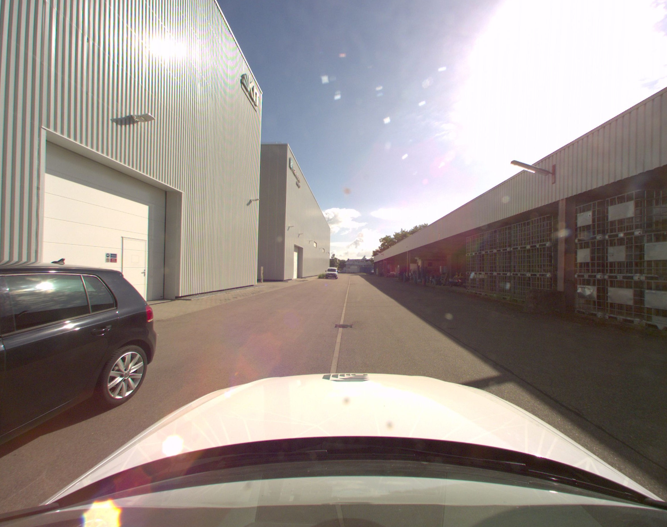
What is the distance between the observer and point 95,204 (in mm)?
8465

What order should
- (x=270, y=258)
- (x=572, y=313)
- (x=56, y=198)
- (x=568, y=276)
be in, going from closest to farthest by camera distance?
(x=56, y=198) < (x=572, y=313) < (x=568, y=276) < (x=270, y=258)

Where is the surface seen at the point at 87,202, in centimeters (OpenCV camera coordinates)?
(-710, -174, 823)

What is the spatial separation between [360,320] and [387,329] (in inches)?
59.7

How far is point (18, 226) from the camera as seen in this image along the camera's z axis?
6013 mm

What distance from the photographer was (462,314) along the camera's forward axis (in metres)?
8.77

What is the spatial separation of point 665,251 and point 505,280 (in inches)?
301

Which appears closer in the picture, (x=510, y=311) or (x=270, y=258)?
(x=510, y=311)

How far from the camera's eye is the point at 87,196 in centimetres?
824

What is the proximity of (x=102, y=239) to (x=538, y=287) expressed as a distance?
1547cm

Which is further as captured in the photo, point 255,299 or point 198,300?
point 255,299

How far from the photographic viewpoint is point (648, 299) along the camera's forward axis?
652 centimetres

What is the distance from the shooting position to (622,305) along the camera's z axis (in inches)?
302

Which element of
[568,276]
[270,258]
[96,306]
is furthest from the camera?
[270,258]

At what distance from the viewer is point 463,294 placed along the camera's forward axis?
1636cm

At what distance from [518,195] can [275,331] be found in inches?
466

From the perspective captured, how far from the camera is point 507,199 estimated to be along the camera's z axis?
42.0 ft

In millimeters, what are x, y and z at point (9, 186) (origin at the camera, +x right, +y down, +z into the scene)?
(-6600, -1545, 5858)

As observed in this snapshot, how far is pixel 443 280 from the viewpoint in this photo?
83.3 feet

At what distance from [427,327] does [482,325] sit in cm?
146

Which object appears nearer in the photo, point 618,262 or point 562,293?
point 618,262

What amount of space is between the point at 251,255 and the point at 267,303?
362 inches

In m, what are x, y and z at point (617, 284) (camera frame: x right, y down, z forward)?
(9.01, 0.67, 8.50)
